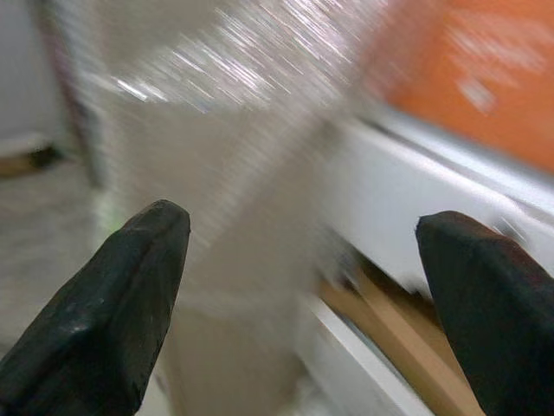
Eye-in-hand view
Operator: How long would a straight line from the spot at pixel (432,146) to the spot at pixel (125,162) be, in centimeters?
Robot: 27.4
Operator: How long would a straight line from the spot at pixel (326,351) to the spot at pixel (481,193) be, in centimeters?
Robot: 33.2
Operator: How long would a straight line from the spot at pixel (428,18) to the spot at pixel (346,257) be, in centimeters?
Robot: 27.9
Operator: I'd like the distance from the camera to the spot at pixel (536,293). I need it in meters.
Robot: 0.061
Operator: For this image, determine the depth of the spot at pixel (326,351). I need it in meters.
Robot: 0.511
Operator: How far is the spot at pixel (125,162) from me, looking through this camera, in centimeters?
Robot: 29.4
